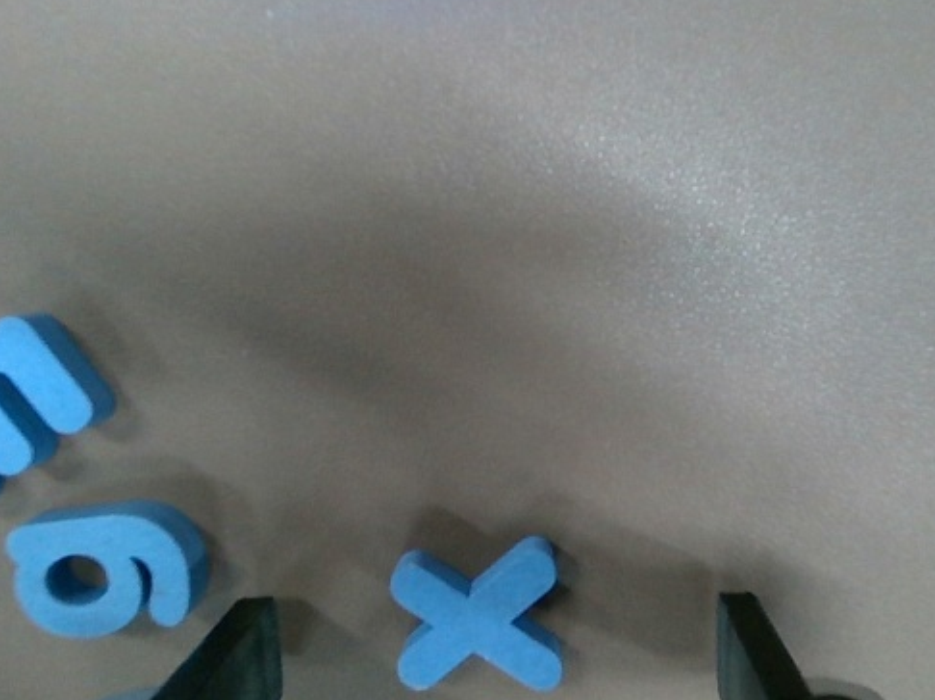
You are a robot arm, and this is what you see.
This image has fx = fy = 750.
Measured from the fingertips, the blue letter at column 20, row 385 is 0.10 metres away.
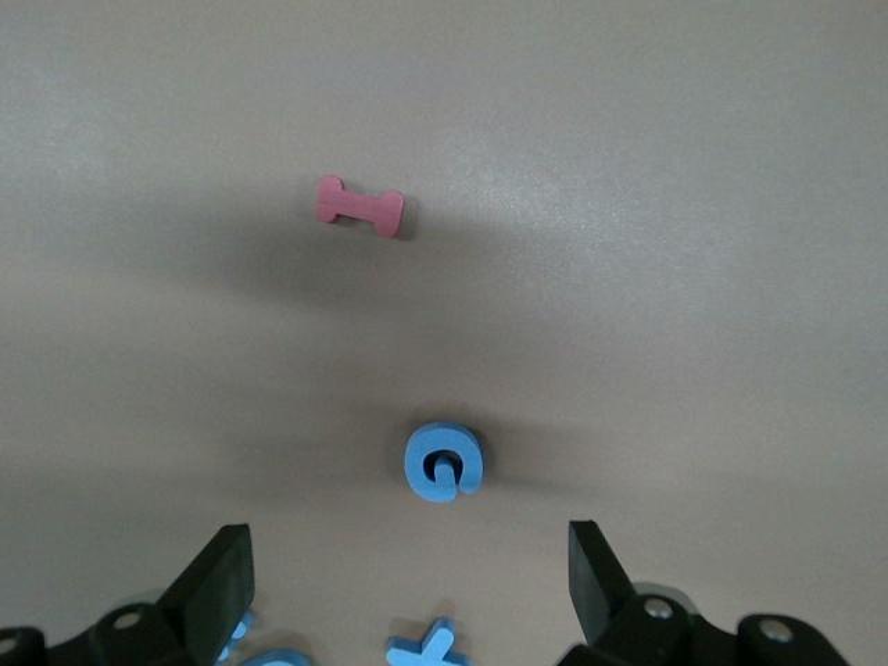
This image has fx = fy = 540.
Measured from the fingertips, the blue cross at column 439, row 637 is 0.10 metres away.
